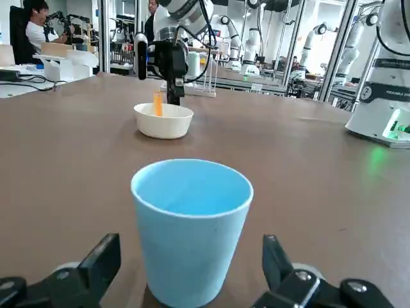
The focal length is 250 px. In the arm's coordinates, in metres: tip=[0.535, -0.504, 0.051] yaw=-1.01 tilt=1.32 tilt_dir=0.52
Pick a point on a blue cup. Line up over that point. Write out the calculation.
Blue cup: at (192, 238)
Spot straight below the gripper: (186, 299)
Error right in the picture ≈ 0.000 m
Error up in the picture ≈ -0.017 m, ignoring height (the point only appears above the landing spot because of the viewpoint)
Picture right, in the arm's axes = (cos(yaw), sin(yaw)) = (cos(-1.01), sin(-1.01)) = (0.532, -0.847)
Picture up, in the arm's axes = (-sin(yaw), cos(yaw)) = (0.847, 0.532)
Move = error right × picture right + error up × picture up = 0.000 × (0.532, -0.847) + (-0.017) × (0.847, 0.532) = (-0.014, -0.009) m
Goal = tip + move = (0.535, -0.504) + (-0.014, -0.009) = (0.521, -0.513) m
Length of the move = √((-0.014)² + (-0.009)²) = 0.017 m
Lined up already (within 0.02 m)? 0.017 < 0.02, so yes
